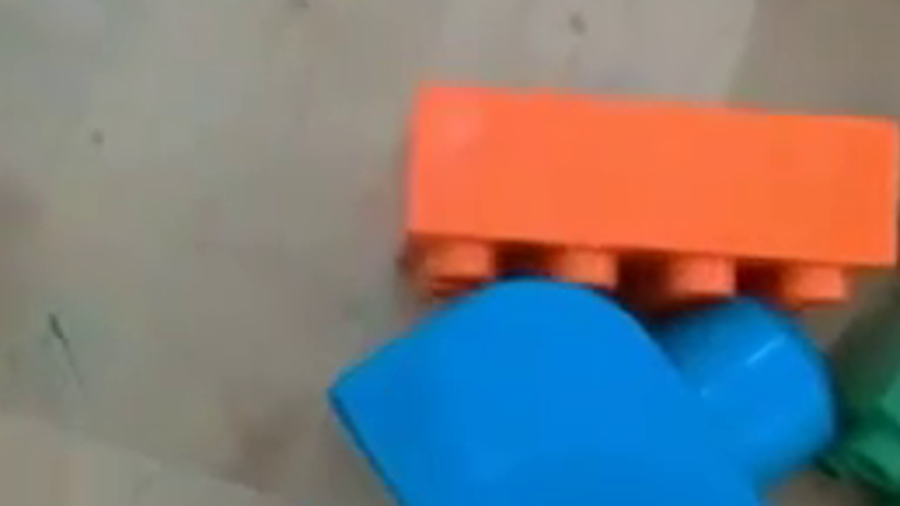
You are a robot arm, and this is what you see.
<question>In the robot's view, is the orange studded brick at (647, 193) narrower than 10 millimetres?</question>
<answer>no</answer>
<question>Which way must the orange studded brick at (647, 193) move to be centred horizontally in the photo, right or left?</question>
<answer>left</answer>
